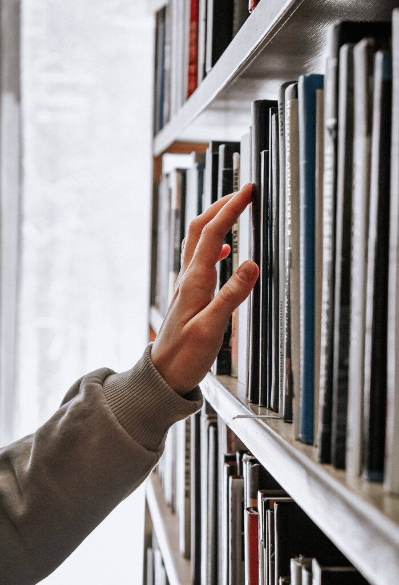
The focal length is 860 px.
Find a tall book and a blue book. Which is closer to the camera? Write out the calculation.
Tall book: at (360, 243), depth ≈ 45.6 cm
Blue book: at (306, 249), depth ≈ 52.4 cm
Depths: 45.6 < 52.4
Closer: tall book
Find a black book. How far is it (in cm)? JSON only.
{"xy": [327, 281], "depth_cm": 48.1}
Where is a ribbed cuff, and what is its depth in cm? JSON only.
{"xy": [147, 402], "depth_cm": 68.6}
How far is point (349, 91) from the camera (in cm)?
46.5
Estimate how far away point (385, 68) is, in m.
0.440
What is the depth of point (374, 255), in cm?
44.5
